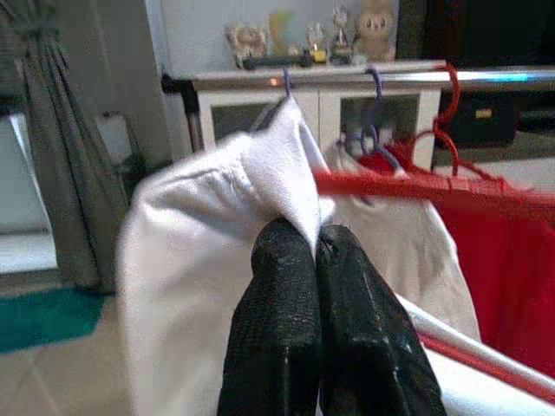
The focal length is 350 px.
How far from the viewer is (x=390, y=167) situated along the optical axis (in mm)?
446

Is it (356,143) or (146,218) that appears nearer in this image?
(146,218)

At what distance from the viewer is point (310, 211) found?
0.277ft

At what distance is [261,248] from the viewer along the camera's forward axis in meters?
0.08

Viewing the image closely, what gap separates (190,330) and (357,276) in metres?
0.07

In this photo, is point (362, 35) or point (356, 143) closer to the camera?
point (356, 143)

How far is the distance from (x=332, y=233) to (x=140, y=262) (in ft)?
0.20

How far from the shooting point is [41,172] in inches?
44.28

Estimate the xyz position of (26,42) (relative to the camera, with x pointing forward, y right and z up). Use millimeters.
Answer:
(1012, -735, 485)

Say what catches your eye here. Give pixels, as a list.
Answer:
- red hanger (415, 191)

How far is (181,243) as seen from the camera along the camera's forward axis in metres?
0.11

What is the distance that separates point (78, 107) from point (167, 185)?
1.20 metres

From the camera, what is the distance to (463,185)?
0.11 m

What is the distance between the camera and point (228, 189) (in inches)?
3.79

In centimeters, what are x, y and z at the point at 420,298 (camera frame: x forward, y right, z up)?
(36.6, 14.6, -9.4)

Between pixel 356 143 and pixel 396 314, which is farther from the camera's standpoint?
pixel 356 143

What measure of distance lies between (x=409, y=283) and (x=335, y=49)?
994mm

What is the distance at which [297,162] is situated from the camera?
9.3 cm
